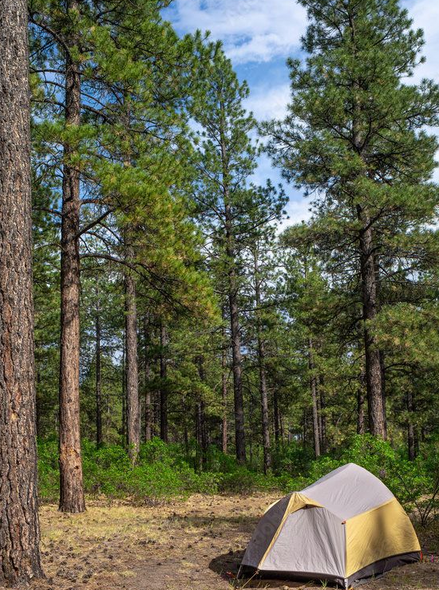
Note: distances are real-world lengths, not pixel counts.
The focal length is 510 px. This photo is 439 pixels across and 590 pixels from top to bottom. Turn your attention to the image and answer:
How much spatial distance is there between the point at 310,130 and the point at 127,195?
21.7 ft

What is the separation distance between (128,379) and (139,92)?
8652 millimetres

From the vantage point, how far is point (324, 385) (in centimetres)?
2161

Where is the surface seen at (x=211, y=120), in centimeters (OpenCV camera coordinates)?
(-26, -605, 1727)

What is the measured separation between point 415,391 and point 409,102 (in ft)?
76.4

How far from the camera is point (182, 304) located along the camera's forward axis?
10.1 m

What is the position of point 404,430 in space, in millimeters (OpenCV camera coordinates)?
(14773, 10842, 41092)

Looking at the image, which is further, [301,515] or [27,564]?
[301,515]

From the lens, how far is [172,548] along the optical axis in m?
8.18

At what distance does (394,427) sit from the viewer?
25.4 metres

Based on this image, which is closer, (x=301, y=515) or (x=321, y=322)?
(x=301, y=515)

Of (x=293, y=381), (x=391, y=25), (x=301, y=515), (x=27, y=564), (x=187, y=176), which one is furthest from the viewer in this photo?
(x=293, y=381)

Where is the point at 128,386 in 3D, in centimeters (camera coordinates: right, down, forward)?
(-268, 269, 1508)

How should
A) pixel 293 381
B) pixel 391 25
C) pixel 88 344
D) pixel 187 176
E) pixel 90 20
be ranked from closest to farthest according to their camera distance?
pixel 90 20
pixel 187 176
pixel 391 25
pixel 293 381
pixel 88 344

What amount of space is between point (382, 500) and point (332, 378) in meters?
14.3

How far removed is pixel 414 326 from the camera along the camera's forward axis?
11.4m

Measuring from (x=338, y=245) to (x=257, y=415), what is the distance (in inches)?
1066

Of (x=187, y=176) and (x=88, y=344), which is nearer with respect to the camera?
(x=187, y=176)

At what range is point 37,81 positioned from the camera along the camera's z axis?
344 inches

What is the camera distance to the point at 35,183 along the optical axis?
9.87 metres

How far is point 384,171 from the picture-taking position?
13.4 metres

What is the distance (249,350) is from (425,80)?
489 inches

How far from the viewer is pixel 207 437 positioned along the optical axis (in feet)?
118
